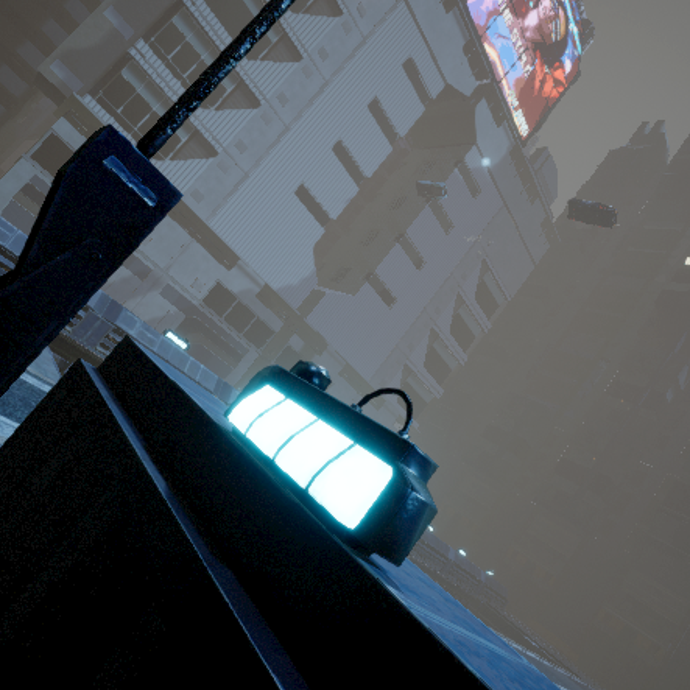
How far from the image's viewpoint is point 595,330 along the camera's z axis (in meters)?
68.5

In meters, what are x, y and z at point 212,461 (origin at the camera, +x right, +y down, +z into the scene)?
(-0.63, 0.57, 2.40)

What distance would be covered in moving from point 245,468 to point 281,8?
11.0 ft

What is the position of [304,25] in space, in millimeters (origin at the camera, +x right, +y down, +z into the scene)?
(-3298, -28030, 48910)

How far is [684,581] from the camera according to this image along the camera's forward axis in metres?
43.6

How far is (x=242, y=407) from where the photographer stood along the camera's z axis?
2431mm

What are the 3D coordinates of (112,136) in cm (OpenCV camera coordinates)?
(-143, -127, 344)

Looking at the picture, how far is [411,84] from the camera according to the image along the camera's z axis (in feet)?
184

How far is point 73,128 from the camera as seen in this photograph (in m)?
41.3

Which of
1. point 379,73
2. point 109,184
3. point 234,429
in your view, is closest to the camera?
point 234,429

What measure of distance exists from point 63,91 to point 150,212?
47971 millimetres

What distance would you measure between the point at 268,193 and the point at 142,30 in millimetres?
14995

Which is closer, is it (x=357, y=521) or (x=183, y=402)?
(x=357, y=521)

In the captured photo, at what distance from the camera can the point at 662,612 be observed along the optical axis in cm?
4344

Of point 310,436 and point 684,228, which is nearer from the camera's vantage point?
point 310,436

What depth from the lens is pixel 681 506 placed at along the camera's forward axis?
45824 mm

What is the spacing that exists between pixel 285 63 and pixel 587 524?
54.3 meters

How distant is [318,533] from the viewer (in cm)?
170

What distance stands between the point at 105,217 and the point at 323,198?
51.7 m

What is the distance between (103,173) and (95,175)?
47 millimetres

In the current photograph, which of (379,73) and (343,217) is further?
(343,217)

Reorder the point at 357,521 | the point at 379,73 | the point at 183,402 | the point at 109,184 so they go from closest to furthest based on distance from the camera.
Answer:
the point at 357,521
the point at 183,402
the point at 109,184
the point at 379,73

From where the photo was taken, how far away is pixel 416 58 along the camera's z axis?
2194 inches
